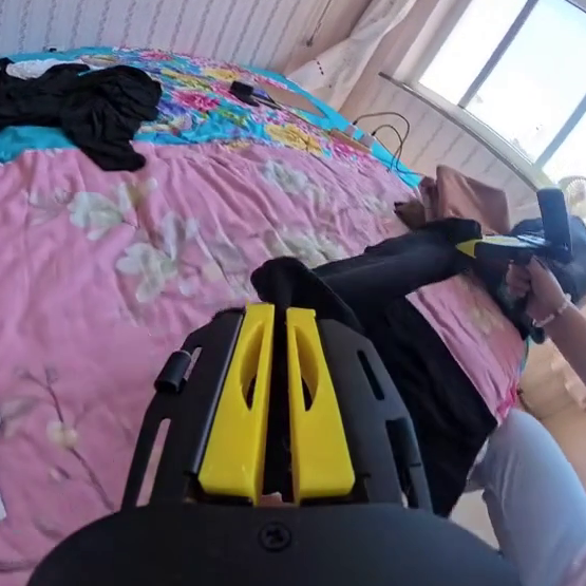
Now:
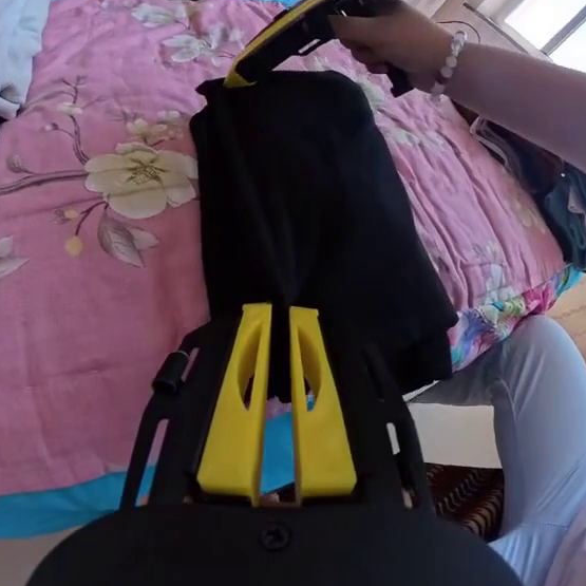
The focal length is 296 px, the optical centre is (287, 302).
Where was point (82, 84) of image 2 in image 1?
[56, 383]
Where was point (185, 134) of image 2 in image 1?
hidden
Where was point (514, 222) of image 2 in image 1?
[478, 341]
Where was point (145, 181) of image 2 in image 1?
hidden
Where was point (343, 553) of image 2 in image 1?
on the gripper
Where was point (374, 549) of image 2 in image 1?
on the gripper
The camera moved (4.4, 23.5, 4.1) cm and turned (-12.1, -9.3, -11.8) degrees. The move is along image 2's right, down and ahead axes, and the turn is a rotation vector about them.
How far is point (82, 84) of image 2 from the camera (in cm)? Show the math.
Same point in image 1: (56, 383)
Lens distortion: too large to triangulate
Depth: about 23.9 cm
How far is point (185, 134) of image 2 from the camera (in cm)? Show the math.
Same point in image 1: hidden, so can't triangulate
Depth: about 26.2 cm
